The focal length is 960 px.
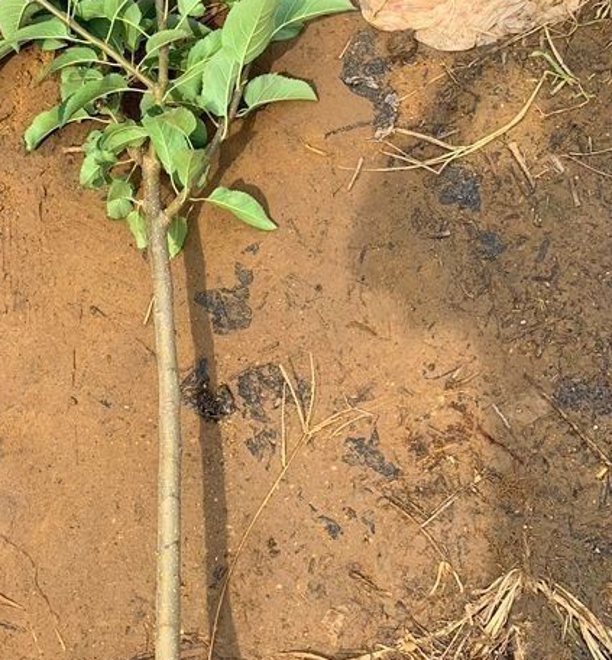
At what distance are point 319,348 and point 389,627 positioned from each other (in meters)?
0.59

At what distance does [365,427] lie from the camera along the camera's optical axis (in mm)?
1988

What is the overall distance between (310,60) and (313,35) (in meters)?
0.07

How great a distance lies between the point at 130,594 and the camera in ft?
6.08

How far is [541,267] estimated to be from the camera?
83.4 inches

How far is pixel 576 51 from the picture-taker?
231 centimetres

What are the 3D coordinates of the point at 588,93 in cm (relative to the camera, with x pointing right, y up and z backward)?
(63, 52, -227)

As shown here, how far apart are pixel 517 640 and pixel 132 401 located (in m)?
0.89

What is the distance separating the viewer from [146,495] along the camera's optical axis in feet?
6.30

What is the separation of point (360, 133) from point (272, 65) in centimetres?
28

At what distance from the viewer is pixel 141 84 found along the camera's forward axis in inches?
85.6

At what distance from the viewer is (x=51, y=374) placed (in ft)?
6.55

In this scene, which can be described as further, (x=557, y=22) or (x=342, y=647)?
(x=557, y=22)

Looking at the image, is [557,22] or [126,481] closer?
[126,481]

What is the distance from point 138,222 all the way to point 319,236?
0.40 metres

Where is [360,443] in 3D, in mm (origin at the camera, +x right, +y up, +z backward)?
(111, -233, -1976)

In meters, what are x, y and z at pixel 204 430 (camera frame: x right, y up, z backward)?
(-0.21, -0.21, -1.98)

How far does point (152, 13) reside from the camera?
2170mm

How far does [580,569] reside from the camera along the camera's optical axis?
189 centimetres

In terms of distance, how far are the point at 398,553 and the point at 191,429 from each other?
49 centimetres

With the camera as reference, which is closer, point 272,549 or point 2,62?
point 272,549
